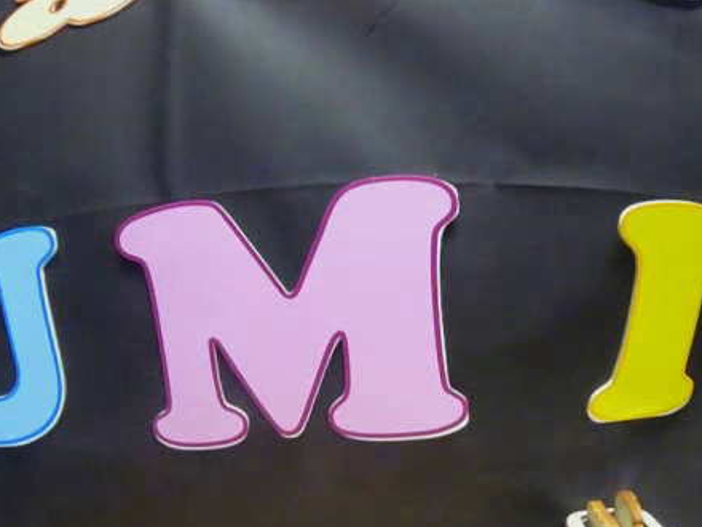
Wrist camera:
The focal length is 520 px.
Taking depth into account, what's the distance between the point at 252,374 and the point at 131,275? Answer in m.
0.184m

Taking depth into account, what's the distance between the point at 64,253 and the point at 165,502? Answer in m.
0.377m

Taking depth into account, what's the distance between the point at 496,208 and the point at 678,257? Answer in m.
0.230m

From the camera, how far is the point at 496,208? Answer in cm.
52.2cm

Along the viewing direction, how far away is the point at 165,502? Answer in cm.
55.3cm

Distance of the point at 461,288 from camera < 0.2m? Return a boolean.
false

